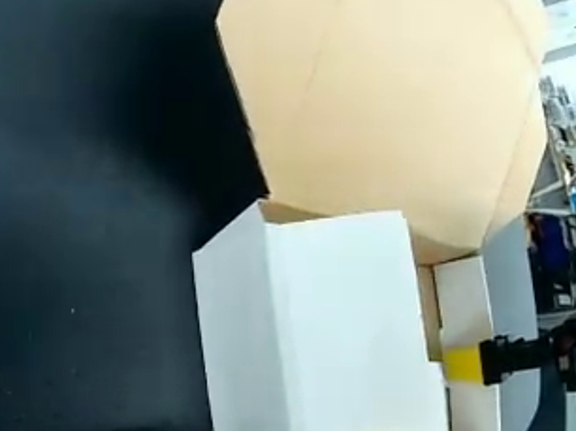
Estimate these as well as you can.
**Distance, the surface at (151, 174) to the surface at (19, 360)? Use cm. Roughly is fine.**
8 cm

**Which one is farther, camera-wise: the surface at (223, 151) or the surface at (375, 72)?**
The surface at (223, 151)

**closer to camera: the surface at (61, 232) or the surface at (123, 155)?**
The surface at (61, 232)

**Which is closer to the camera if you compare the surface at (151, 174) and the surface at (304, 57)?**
The surface at (304, 57)

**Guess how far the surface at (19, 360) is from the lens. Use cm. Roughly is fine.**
9 cm

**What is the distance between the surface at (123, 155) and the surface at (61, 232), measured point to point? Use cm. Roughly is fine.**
4 cm

